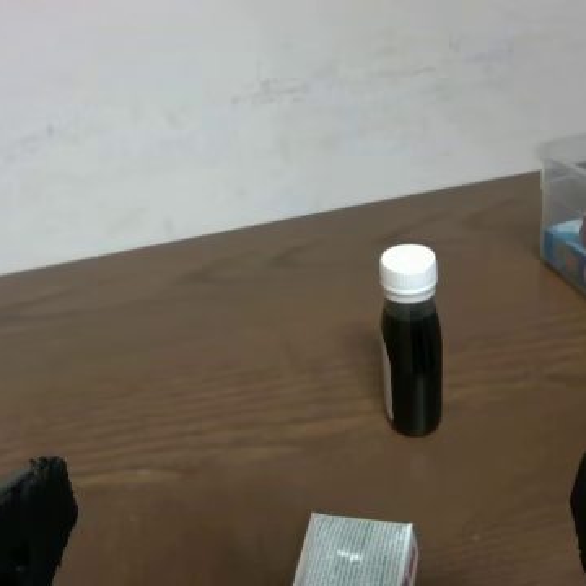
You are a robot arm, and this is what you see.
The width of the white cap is 3 cm.
